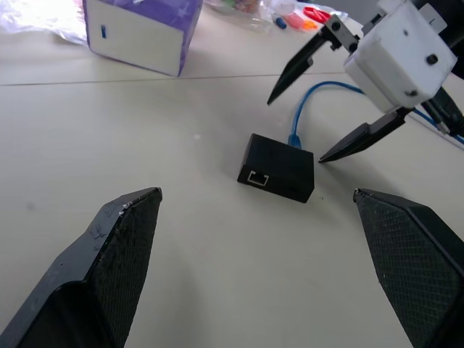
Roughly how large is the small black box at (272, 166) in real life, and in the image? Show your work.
Actual size ≈ 5.1 cm
Edges: (244, 157), (313, 179)
Apparent size = sqrt((313 - 244)^2 + (179 - 157)^2) = 72 px
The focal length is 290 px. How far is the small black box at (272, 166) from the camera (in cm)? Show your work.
Distance from the camera = focal length * actual size / apparent size = 290 * 5.1 / 72 = 20.5 cm
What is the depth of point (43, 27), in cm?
25.3
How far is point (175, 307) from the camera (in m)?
0.113
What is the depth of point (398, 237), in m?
0.074
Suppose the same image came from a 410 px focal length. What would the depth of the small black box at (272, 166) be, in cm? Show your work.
Distance from the camera = focal length * actual size / apparent size = 410 * 5.1 / 72 = 29.0 cm
